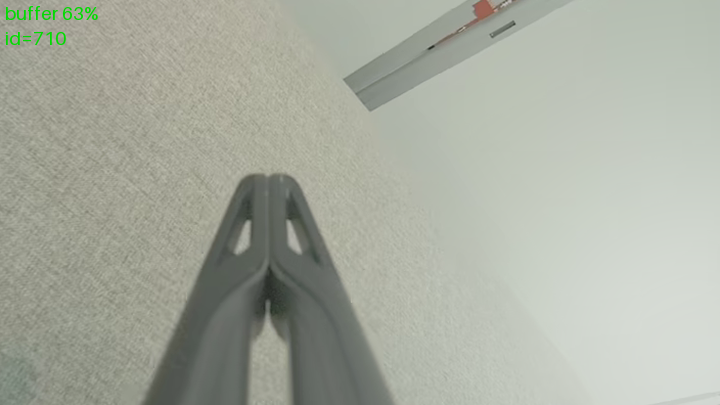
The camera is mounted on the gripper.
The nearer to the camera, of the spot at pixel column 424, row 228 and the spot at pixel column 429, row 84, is the spot at pixel column 424, row 228.
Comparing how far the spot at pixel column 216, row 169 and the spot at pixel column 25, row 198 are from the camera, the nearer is the spot at pixel column 25, row 198.
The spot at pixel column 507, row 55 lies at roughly 0.77m from the camera.
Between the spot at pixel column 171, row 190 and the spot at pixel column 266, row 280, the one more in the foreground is the spot at pixel column 266, row 280.
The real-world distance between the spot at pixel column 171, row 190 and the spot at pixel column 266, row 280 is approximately 0.15m.
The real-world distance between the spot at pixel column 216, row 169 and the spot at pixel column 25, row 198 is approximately 0.10m.
